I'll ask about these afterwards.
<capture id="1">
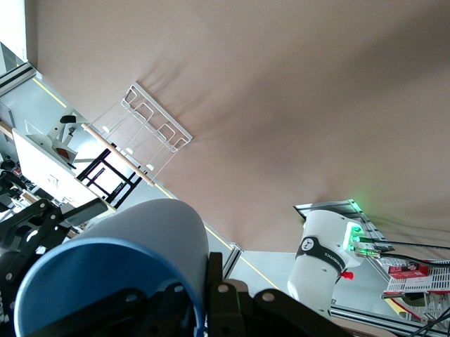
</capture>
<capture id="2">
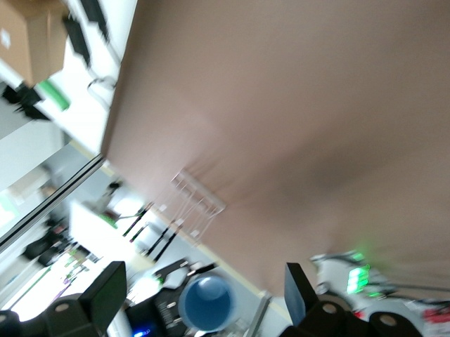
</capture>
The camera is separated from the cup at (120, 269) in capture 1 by 0.171 m.
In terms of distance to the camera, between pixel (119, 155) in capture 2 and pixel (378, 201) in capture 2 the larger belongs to pixel (119, 155) in capture 2.
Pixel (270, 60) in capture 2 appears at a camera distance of 0.576 m.
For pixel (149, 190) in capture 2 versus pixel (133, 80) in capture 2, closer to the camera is pixel (133, 80) in capture 2.
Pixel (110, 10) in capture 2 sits 0.695 m from the camera.
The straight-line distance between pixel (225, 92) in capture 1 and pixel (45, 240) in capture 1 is 0.455 m.
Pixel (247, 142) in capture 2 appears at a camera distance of 0.781 m.
